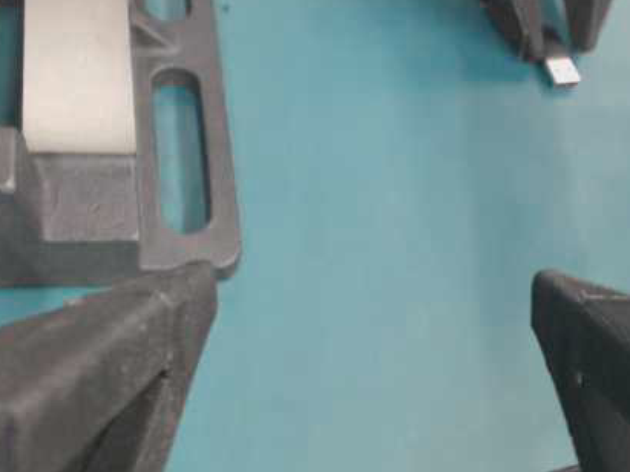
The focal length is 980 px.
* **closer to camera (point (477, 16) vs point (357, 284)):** point (357, 284)
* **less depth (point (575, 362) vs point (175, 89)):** point (575, 362)
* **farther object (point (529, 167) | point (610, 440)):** point (529, 167)
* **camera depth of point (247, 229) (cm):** 33.5
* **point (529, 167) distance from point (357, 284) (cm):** 9.4
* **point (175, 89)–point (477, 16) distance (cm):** 14.1
